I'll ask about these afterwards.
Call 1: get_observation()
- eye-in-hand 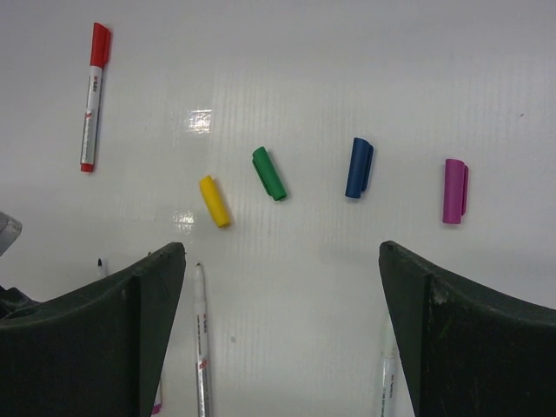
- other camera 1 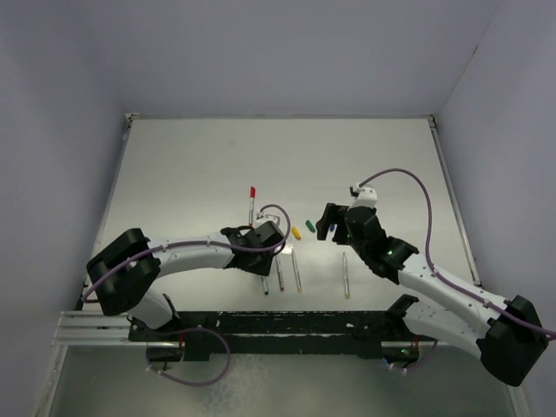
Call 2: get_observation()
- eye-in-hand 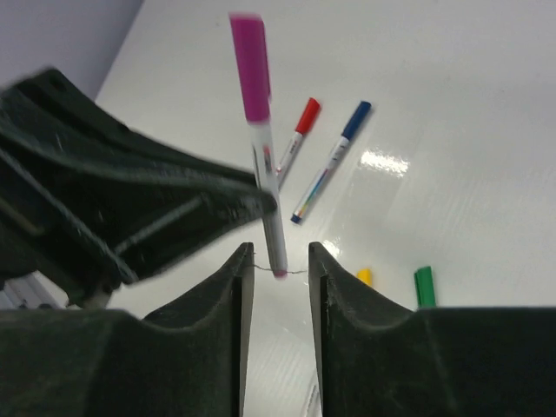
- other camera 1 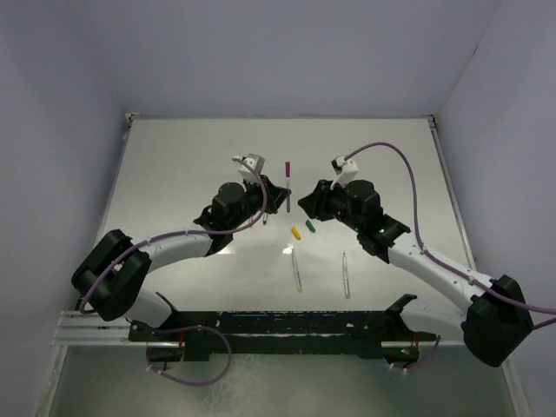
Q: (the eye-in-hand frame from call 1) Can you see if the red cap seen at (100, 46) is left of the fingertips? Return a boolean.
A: True
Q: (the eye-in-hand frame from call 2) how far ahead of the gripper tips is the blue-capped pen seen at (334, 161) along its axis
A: Approx. 17.5cm.
